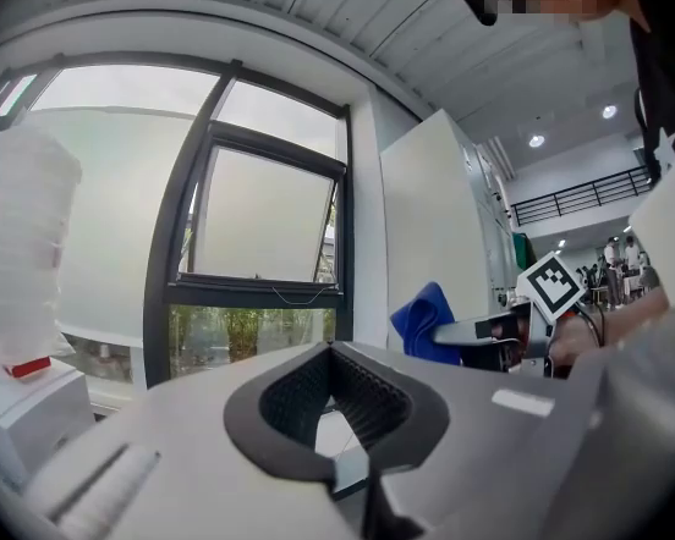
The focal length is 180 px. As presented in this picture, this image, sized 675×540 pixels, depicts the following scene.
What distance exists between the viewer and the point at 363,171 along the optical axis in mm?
1040

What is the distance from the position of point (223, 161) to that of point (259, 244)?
0.53 m

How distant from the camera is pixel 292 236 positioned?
3.729ft

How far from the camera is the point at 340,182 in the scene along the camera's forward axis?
3.660ft

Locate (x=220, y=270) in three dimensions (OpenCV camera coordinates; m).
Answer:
(-0.655, 0.011, 0.934)

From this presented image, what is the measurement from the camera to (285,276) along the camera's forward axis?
114.5 cm

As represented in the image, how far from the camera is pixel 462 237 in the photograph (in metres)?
0.55

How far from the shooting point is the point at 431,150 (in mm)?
652

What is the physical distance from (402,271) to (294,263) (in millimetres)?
686

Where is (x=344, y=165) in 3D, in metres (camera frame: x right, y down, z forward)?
(0.048, -0.705, 1.133)

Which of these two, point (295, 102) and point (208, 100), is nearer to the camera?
point (208, 100)

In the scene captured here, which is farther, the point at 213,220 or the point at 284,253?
the point at 284,253

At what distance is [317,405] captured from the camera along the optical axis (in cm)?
9.5

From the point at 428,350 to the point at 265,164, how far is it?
1190 mm

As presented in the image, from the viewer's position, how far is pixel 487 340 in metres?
0.17

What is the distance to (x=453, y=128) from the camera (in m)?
0.58

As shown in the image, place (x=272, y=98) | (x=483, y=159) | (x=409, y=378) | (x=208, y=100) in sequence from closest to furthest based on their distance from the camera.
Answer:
(x=409, y=378), (x=208, y=100), (x=483, y=159), (x=272, y=98)

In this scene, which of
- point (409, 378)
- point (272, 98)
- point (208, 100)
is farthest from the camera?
point (272, 98)

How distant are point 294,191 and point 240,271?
1.963 ft

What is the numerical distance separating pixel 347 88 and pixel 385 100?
0.33 m

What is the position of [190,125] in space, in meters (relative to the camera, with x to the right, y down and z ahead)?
(-0.798, -0.772, 0.656)

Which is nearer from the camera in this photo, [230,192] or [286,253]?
[230,192]

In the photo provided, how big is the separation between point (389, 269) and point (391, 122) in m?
1.14
